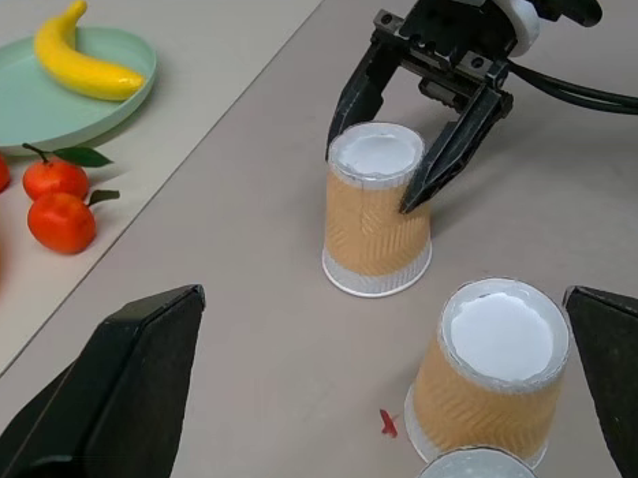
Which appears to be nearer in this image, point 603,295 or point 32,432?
point 32,432

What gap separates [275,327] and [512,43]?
0.207 metres

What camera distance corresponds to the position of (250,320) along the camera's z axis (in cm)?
32.4

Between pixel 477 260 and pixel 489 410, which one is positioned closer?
pixel 489 410

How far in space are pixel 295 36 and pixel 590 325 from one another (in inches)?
20.71

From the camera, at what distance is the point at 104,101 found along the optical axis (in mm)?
500

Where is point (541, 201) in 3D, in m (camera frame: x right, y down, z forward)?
(0.153, -0.026, 0.368)

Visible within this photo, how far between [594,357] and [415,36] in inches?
9.92

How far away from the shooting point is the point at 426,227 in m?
0.310

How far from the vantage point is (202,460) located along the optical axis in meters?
0.266

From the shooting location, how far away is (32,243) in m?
0.386

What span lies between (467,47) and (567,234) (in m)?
0.140

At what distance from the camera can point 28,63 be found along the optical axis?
55.1 cm

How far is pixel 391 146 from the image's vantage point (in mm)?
291

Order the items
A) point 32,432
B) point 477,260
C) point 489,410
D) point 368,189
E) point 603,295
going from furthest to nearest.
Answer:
point 477,260 → point 368,189 → point 489,410 → point 603,295 → point 32,432

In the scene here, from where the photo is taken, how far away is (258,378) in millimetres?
296

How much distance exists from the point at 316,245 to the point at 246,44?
11.55 inches

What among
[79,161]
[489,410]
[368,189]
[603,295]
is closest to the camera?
[603,295]

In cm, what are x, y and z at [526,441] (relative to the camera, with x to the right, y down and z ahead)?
(8.7, 8.5, 21.7)

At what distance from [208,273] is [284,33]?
32.3 cm

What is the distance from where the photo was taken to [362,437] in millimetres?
266

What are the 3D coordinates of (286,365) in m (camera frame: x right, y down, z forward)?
(-0.018, 0.071, 0.300)

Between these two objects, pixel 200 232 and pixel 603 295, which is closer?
pixel 603 295
